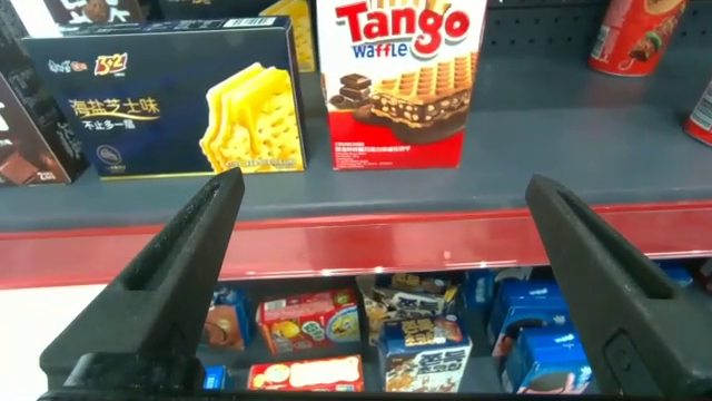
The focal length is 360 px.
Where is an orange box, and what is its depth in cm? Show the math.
Position in the image: (309, 321)
Edges: (260, 328), (357, 314)
Size in pixels = sqrt((357 - 260)**2 + (328 - 314)**2) = 98 px
True size ~ 15.6 cm
Distance from the camera = focal length * true size / size in pixels = 360 * 15.6 / 98 = 57.3 cm
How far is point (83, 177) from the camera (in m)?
0.29
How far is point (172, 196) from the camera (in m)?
0.27
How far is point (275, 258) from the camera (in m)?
0.26
